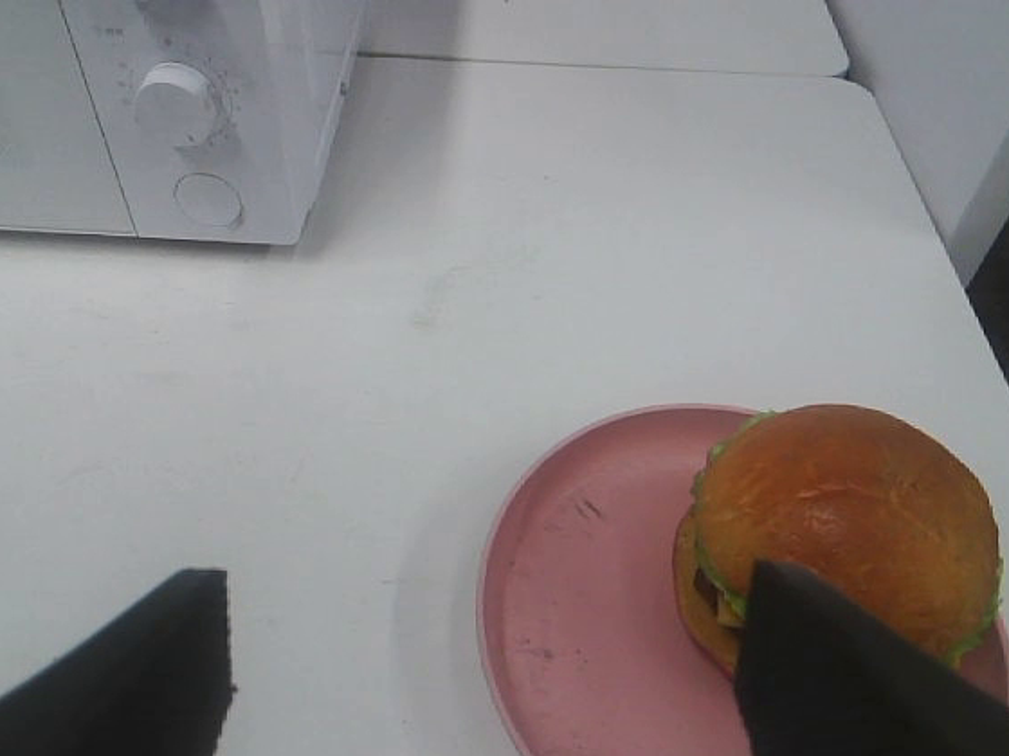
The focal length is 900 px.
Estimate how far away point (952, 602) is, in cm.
27.3
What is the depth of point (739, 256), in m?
0.547
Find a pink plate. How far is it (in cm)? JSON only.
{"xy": [586, 630], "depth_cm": 36.9}
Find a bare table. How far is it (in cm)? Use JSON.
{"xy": [272, 452], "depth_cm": 43.9}
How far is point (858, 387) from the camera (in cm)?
47.9
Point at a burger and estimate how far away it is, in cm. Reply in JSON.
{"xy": [845, 510], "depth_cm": 28.5}
